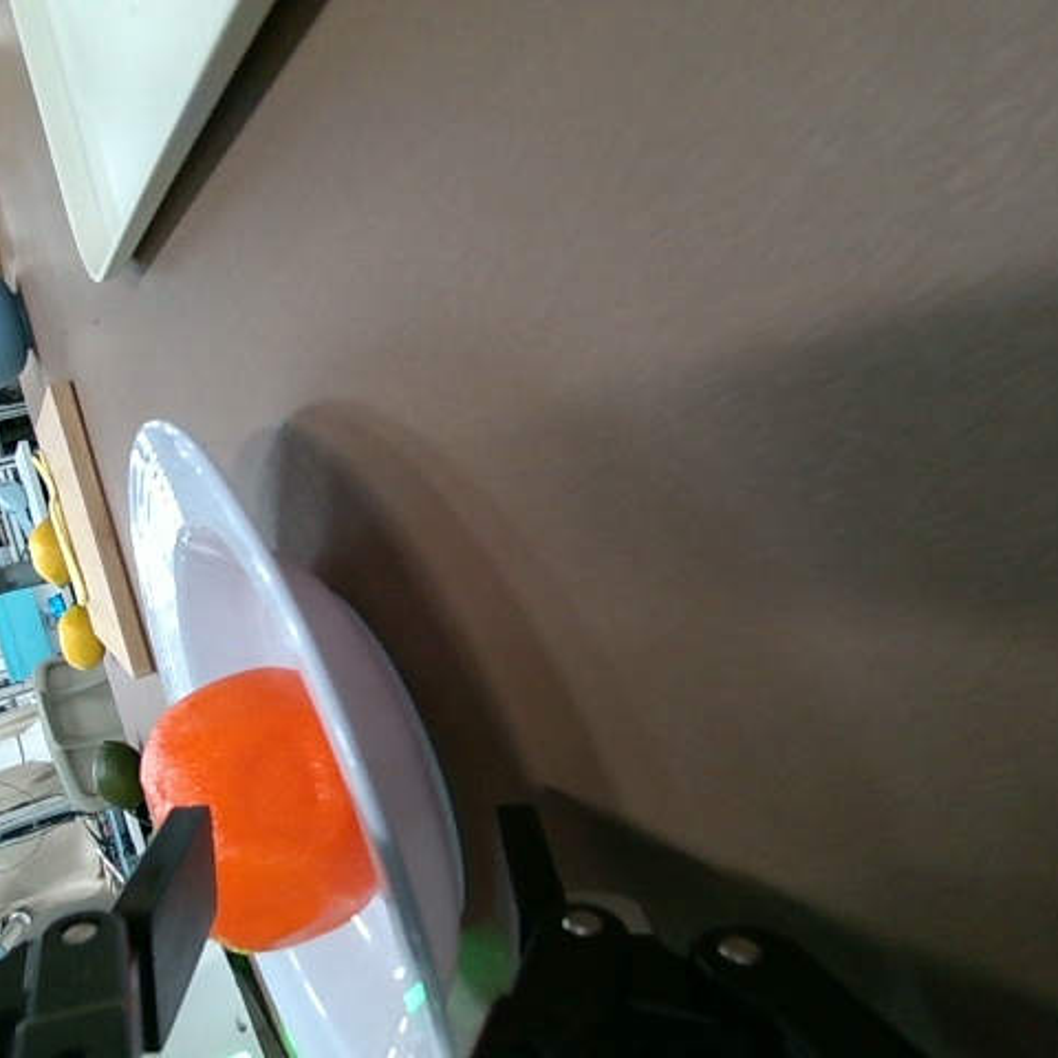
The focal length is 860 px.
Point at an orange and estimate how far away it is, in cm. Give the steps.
Location: (243, 750)
Endpoints: (204, 688), (304, 940)
Span in pixels = √((304 − 204)² + (940 − 688)²) = 271 px
Physical span ≈ 6.6 cm
Depth = focal length × physical span / span in pixels = 860 × 6.6 / 271 = 20.9 cm
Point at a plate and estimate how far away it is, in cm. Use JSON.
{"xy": [362, 990], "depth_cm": 25.2}
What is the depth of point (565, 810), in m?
0.155
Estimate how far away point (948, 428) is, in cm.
7.6
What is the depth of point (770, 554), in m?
0.098
